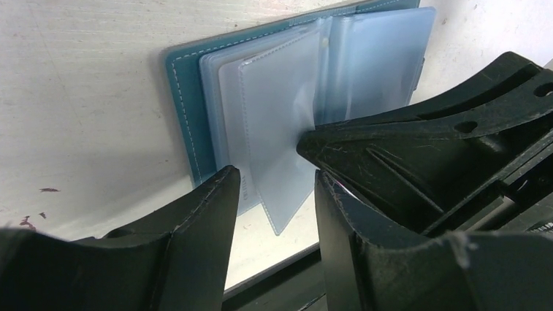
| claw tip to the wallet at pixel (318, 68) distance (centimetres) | 5.9 |
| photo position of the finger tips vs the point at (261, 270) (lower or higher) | higher |
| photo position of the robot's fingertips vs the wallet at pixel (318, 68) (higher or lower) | lower |
